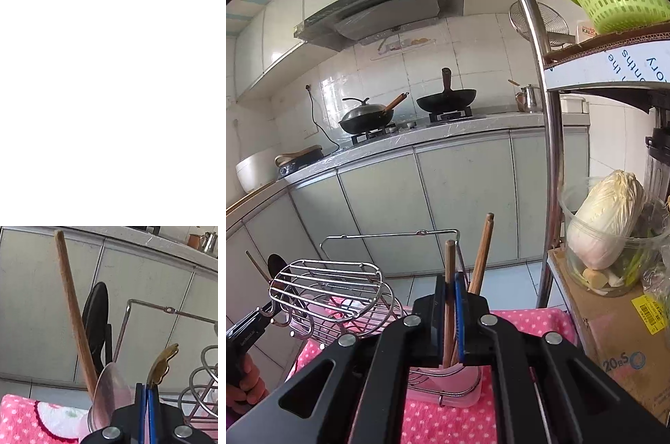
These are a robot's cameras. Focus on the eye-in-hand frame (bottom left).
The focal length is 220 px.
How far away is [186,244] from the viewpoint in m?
1.304

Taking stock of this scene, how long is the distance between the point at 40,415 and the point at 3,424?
5.9 centimetres

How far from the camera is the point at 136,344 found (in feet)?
3.223

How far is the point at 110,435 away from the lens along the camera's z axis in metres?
0.077

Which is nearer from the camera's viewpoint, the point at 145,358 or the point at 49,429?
the point at 49,429

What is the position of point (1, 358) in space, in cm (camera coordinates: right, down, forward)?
(-49.1, 10.4, 91.4)

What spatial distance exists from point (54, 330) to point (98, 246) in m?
0.374

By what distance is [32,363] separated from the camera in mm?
950

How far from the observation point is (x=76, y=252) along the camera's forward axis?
75.8cm

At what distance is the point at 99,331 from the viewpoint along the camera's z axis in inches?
5.14

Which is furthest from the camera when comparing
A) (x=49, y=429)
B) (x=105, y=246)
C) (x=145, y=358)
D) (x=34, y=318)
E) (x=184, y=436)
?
(x=145, y=358)

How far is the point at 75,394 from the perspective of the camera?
104.7 cm

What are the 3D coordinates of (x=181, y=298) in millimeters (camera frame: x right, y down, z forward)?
(308, -157, 904)

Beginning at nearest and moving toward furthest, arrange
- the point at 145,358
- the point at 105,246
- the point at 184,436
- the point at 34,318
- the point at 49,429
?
the point at 184,436
the point at 49,429
the point at 105,246
the point at 34,318
the point at 145,358

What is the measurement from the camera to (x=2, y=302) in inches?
31.36

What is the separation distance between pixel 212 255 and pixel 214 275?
0.273m

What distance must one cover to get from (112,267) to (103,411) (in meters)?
0.740

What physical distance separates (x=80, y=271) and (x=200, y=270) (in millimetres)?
501

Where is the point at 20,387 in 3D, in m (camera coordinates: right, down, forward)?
(-0.431, 0.246, 0.987)

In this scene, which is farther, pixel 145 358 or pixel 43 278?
pixel 145 358

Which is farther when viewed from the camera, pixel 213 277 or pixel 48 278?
pixel 213 277

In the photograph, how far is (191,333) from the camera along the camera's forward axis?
1000 millimetres

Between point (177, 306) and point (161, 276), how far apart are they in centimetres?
16.0
